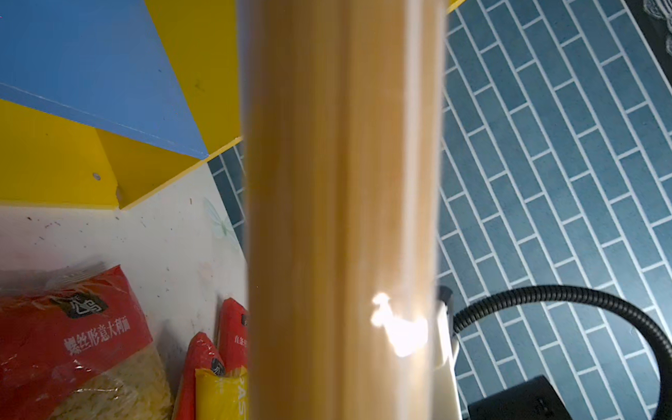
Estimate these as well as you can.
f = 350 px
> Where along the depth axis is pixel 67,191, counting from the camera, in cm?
37.4 centimetres
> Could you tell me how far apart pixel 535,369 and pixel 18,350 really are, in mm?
755 millimetres
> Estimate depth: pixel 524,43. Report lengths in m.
0.688 metres
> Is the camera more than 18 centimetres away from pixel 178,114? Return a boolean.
True
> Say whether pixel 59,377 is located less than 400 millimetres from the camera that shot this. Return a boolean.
True
